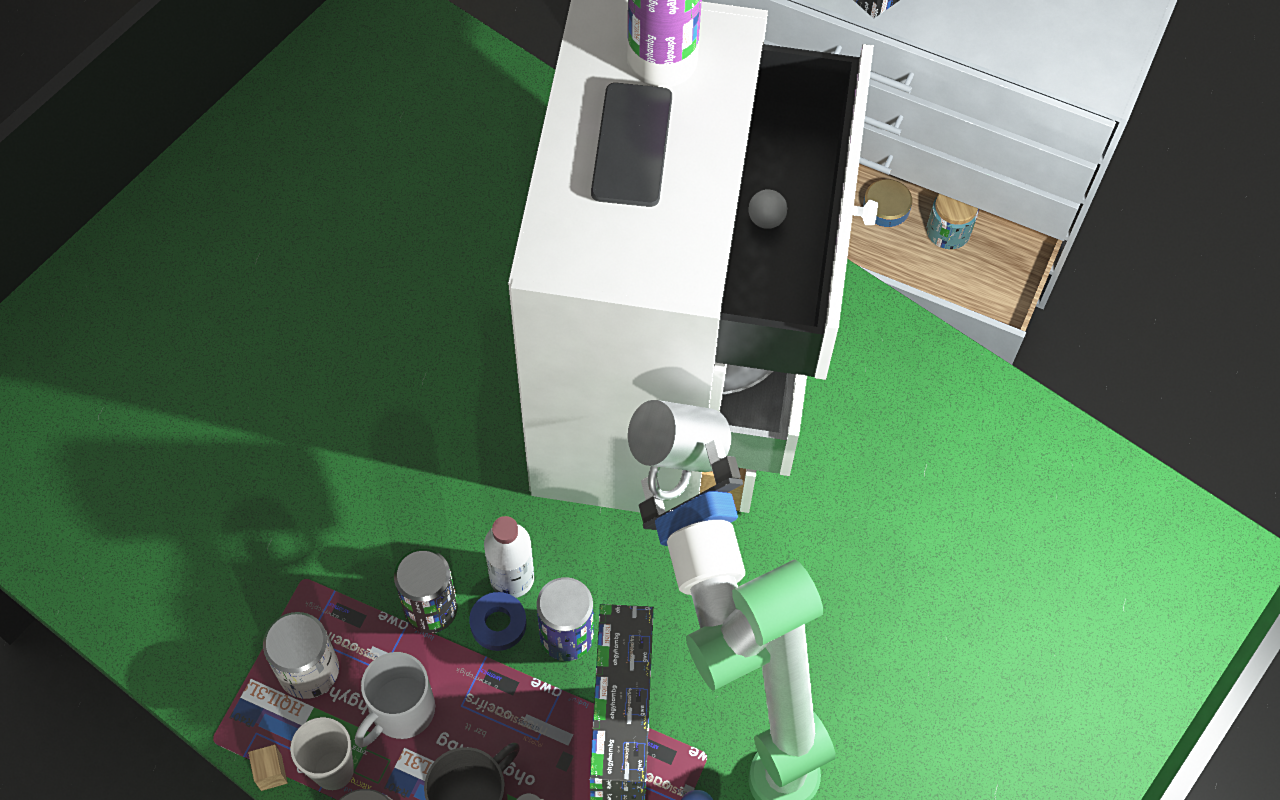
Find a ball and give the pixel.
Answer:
(767, 209)

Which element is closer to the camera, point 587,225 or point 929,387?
point 587,225

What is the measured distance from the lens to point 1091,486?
7.501ft

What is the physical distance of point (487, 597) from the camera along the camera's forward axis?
2.19 meters

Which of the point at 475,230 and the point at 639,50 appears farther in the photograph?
the point at 475,230

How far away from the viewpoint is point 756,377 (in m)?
2.16

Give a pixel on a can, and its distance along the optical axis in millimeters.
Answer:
(565, 619), 2068 millimeters

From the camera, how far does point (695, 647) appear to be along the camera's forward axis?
1.80m

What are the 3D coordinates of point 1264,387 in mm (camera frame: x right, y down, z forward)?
(1123, -22, 3197)

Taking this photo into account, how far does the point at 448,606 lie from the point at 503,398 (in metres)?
0.32

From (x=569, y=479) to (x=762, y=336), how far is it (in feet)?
1.49

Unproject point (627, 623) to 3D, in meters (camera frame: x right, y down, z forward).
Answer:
(-0.013, 0.237, 1.884)

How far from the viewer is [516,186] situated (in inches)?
97.43

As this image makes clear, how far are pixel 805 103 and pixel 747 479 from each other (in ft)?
1.50

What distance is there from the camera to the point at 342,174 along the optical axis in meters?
2.48

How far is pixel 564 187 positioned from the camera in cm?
184.6

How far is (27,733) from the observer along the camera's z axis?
113.53 inches

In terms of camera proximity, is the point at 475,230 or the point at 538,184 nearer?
the point at 538,184

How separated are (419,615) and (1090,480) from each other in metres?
0.87
